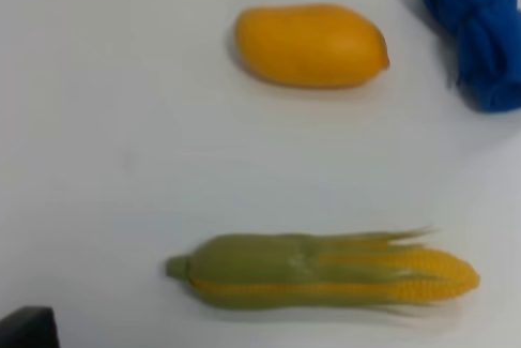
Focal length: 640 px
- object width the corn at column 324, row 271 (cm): 4.5
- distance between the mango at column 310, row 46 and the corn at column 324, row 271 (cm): 17.1
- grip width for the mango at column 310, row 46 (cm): 6.2
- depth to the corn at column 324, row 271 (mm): 408
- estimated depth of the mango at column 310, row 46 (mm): 474
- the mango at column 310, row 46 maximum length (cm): 11.5
